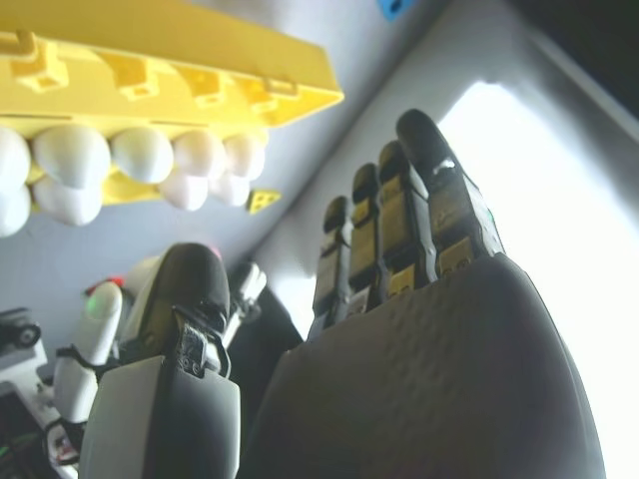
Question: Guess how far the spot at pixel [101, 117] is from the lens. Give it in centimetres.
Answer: 18.6 cm

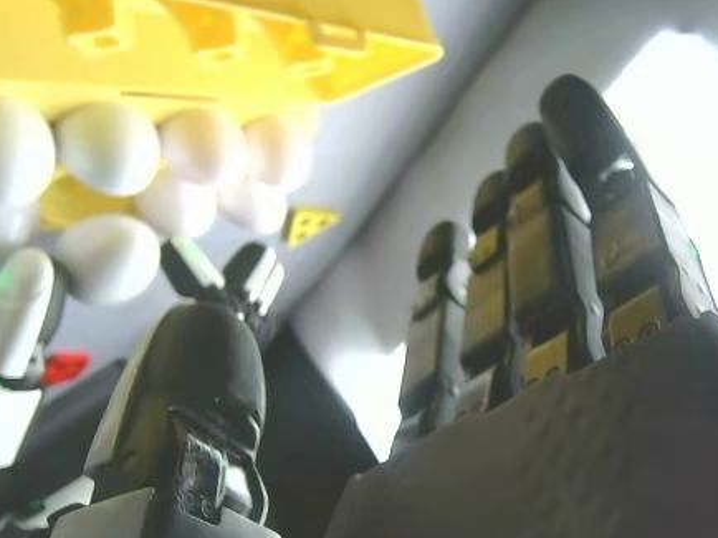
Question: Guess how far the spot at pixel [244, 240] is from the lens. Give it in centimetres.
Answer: 43.7 cm

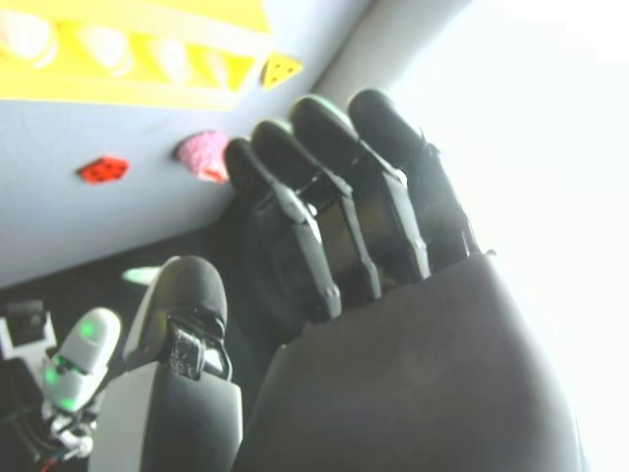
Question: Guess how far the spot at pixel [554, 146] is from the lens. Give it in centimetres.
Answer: 31.0 cm

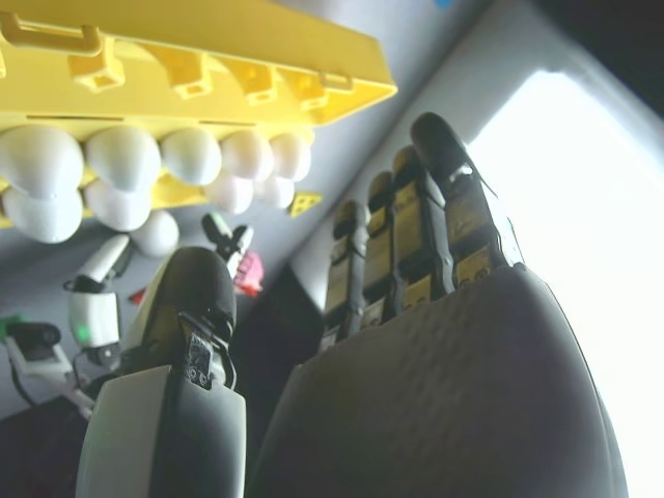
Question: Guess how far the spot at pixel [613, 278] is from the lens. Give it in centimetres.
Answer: 33.3 cm

